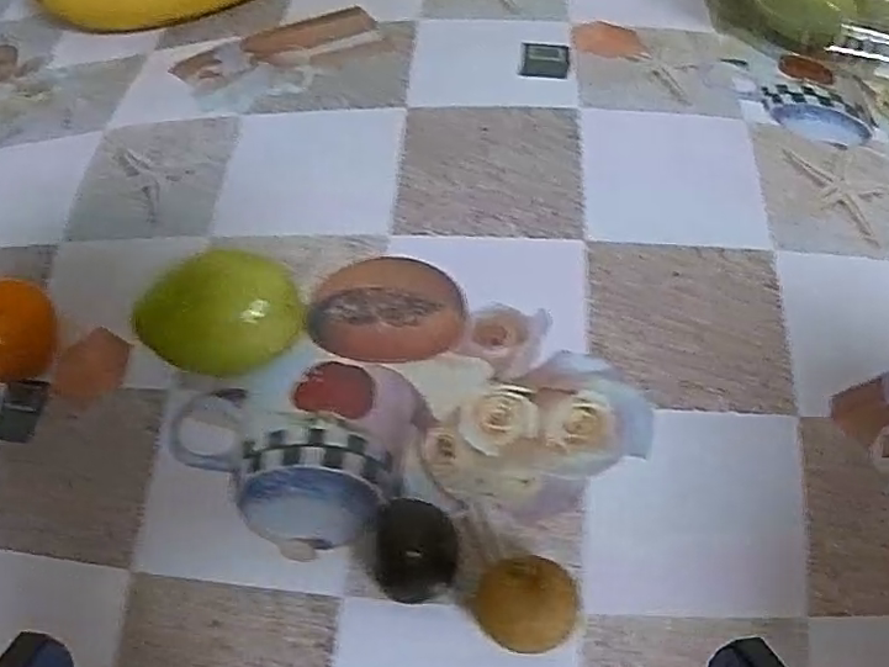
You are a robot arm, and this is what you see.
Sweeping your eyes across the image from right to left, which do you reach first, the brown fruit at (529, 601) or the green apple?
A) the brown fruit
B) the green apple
A
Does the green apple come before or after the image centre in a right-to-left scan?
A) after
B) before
A
